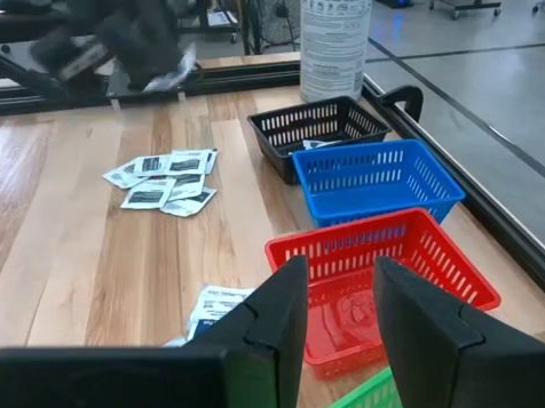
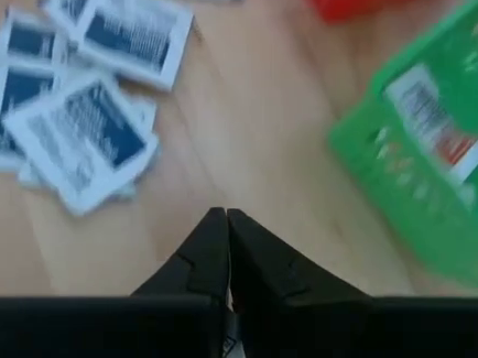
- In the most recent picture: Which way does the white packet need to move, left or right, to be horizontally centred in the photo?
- right
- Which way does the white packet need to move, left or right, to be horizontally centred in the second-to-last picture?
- right
